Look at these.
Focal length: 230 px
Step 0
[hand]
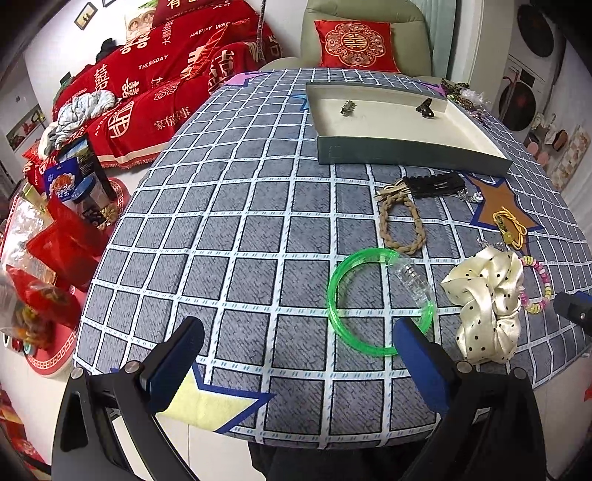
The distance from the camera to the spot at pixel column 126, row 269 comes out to 175 millimetres.
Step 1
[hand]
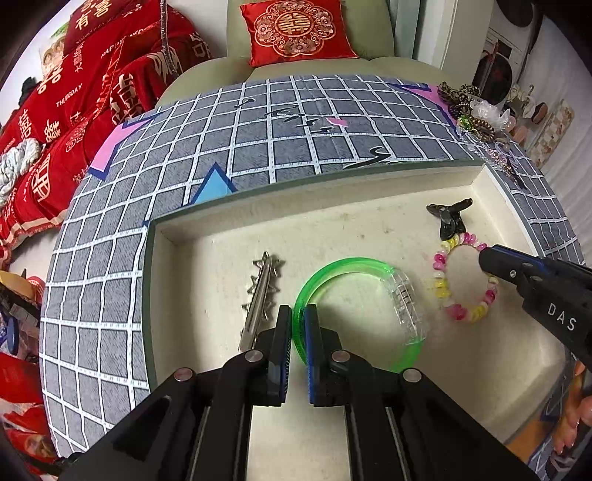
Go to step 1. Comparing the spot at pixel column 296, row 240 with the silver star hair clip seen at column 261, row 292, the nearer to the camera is the silver star hair clip seen at column 261, row 292.
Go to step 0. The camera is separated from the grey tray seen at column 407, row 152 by 212 millimetres.
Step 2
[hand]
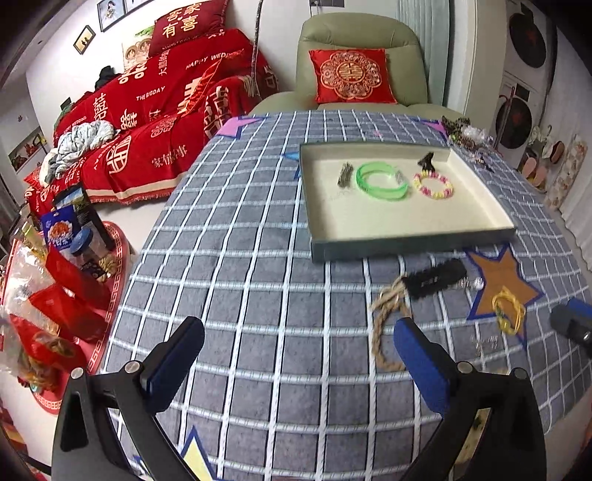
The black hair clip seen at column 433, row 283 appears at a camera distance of 201 millimetres.
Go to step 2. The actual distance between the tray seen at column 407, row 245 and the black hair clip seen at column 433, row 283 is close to 47 millimetres.
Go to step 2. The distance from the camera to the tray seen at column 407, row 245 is 215 millimetres.
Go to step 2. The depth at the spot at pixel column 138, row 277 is 236 millimetres.
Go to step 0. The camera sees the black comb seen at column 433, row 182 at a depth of 206 millimetres.
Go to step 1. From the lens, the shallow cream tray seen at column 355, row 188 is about 153 millimetres away.
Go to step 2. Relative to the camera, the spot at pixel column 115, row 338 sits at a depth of 185 millimetres.
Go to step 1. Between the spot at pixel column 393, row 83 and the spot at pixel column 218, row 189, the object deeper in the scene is the spot at pixel column 393, row 83.
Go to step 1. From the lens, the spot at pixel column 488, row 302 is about 122 millimetres away.
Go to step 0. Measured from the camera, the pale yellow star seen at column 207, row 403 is 117 millimetres away.
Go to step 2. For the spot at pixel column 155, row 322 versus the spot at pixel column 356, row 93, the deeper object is the spot at pixel column 356, row 93.
